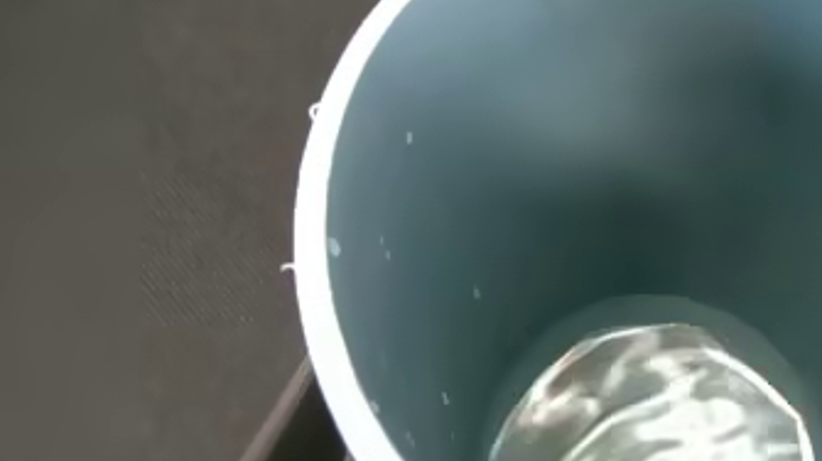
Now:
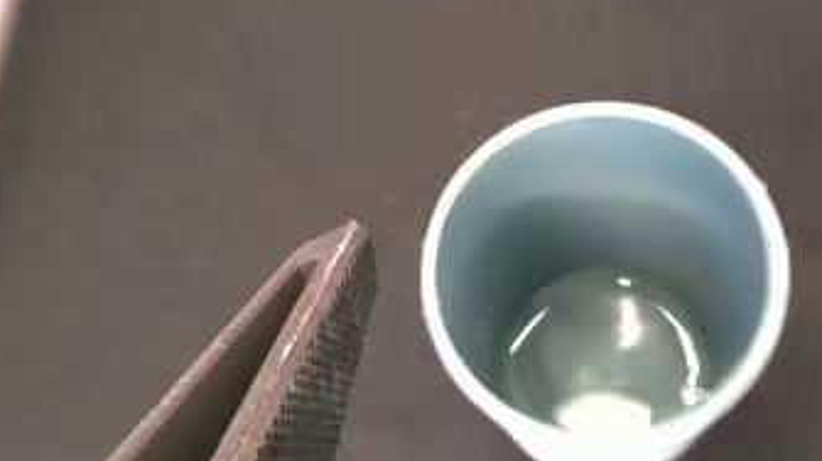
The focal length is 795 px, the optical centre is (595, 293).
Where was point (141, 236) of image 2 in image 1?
[66, 295]
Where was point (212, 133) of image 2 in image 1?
[134, 166]
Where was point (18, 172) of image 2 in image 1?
out of view
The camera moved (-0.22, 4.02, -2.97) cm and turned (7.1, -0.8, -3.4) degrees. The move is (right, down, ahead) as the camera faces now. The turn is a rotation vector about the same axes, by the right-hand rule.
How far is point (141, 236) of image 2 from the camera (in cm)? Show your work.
Match in image 1: (66, 295)
Lens distortion: small
Corrected for the turn = (66, 295) rotated by (-7.1, 0.8, 3.4) degrees = (77, 362)
Disparity in y = 362 - 236 = 126 px
Pixels from centre = 362 - 293 = 69 px
Depth = (focal length * move down - pixels from centre * move ahead) / disparity = (795 * 4.02 - 69 * (-2.97)) / 126 = (3195.9 - (-204.93)) / 126 = 3400.83 / 126 = 27.0 cm
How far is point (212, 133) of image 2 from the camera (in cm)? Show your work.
Match in image 1: (134, 166)
Lens distortion: small
Corrected for the turn = (134, 166) rotated by (-7.1, 0.8, 3.4) degrees = (160, 240)
Disparity in y = 240 - 133 = 107 px
Pixels from centre = 240 - 293 = -53 px
Depth = (focal length * move down - pixels from centre * move ahead) / disparity = (795 * 4.02 - (-53) * (-2.97)) / 107 = (3195.9 - 157.41) / 107 = 3038.49 / 107 = 28.4 cm
